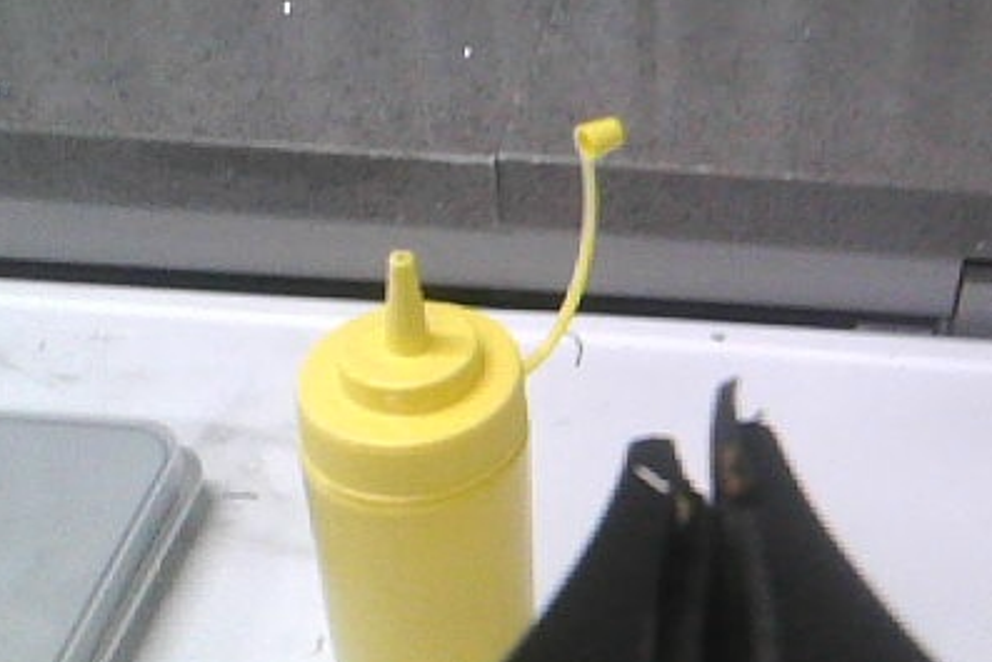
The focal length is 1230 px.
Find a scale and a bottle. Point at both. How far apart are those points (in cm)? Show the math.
Scale: at (36, 530), depth ≈ 43.6 cm
Bottle: at (416, 408), depth ≈ 31.9 cm
Gap across the image ≈ 17.0 cm
Depth gap = 43.6 − 31.9 = 11.7 cm
Distance = √(gap across the image² + depth gap²) = √(17.0² + 11.7²) = 20.6 cm
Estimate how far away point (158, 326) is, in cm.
60.0
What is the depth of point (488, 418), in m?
0.323
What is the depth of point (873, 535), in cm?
50.6
